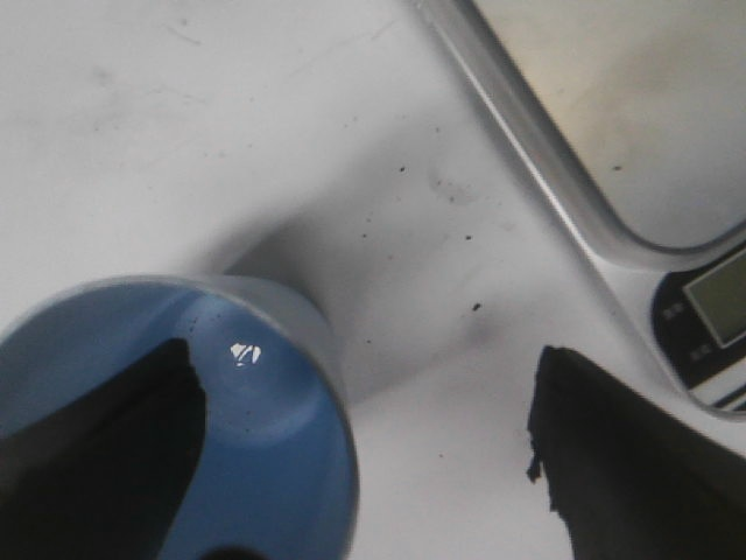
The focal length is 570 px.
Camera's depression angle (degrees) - 85°
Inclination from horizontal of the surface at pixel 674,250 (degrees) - 6°
